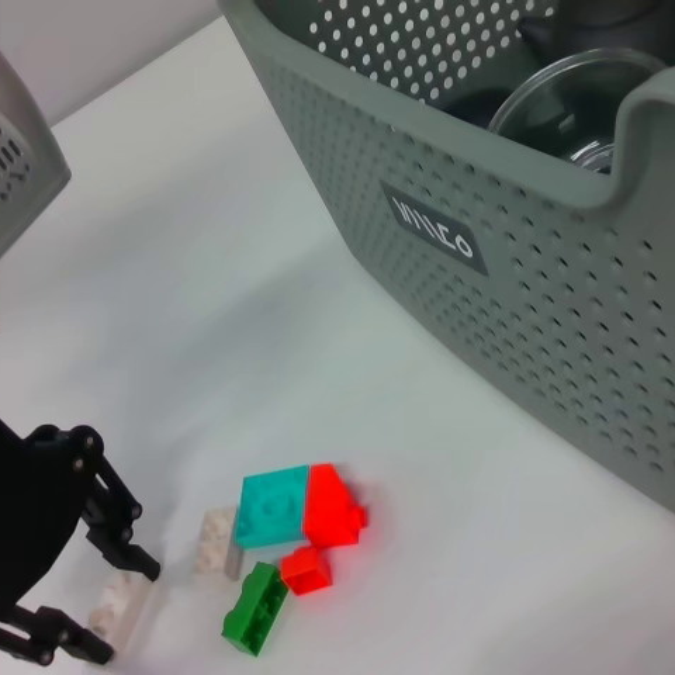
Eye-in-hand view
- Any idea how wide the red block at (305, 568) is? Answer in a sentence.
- From the image, the width of the red block at (305, 568) is estimated at 18 millimetres.
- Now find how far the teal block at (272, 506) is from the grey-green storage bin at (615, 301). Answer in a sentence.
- distance from the grey-green storage bin at (615, 301) to the teal block at (272, 506) is roughly 184 millimetres
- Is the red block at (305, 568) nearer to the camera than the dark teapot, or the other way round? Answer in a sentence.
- Checking the dark teapot against the red block at (305, 568), the one with less depth is the red block.
